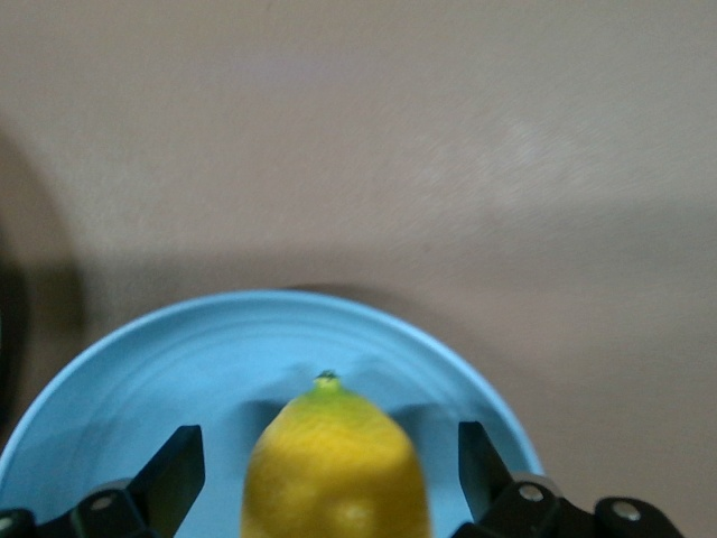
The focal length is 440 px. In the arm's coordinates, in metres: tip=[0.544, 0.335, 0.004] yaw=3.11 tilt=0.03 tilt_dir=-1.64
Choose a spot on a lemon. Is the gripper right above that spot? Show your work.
Lemon: pixel (334, 470)
Going straight down, the gripper lands at: (332, 428)
Offset right in the image ≈ 0.004 m
Offset up in the image ≈ 0.009 m, ignoring height (the point only appears below the landing spot because of the viewpoint)
Image right, in the arm's axes = (cos(yaw), sin(yaw)) = (cos(3.11), sin(3.11)) = (-1.000, 0.032)
Image up, in the arm's axes = (-sin(yaw), cos(yaw)) = (-0.032, -1.000)
Move = offset right × image right + offset up × image up = 0.004 × (-1.000, 0.032) + 0.009 × (-0.032, -1.000) = (-0.004, -0.009) m
New position = tip + move = (0.544, 0.335) + (-0.004, -0.009) = (0.540, 0.326) m
Length of the move = √((-0.004)² + (-0.009)²) = 0.010 m
Lined up (within 0.02 m)? 0.010 < 0.02, so yes
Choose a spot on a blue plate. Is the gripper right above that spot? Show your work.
Blue plate: pixel (215, 363)
Going straight down, the gripper lands at: (332, 428)
Offset right in the image ≈ -0.043 m
Offset up in the image ≈ 0.026 m
Image right, in the arm's axes = (cos(yaw), sin(yaw)) = (cos(3.11), sin(3.11)) = (-1.000, 0.032)
Image up, in the arm's axes = (-sin(yaw), cos(yaw)) = (-0.032, -1.000)
Move = offset right × image right + offset up × image up = -0.043 × (-1.000, 0.032) + 0.026 × (-0.032, -1.000) = (0.042, -0.027) m
New position = tip + move = (0.544, 0.335) + (0.042, -0.027) = (0.586, 0.308) m
Length of the move = √(0.042² + (-0.027)²) = 0.050 m
Lined up (within 0.02 m)? 0.050 ≥ 0.02, so no
